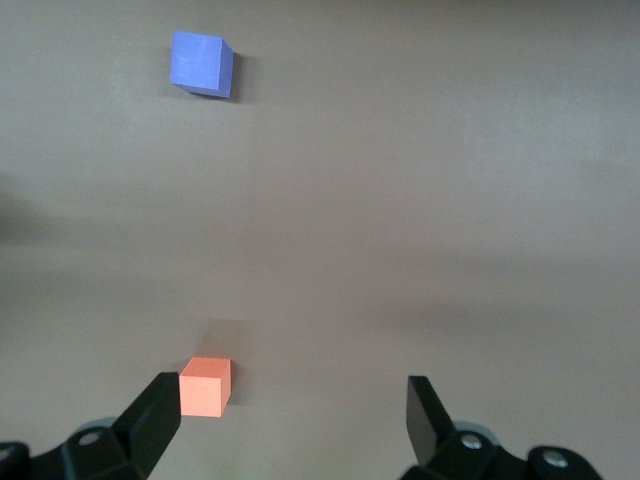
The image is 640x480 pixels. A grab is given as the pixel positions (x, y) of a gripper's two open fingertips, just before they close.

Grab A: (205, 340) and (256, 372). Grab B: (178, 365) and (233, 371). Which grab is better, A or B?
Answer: B

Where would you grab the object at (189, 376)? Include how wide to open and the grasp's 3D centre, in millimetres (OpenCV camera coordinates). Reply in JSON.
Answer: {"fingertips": [[183, 383], [234, 377]], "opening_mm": 79, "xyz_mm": [-171, 210, 583]}

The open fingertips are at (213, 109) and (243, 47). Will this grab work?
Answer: No

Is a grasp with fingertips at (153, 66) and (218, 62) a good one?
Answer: No

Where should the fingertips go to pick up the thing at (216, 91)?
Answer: [[200, 100], [213, 33]]

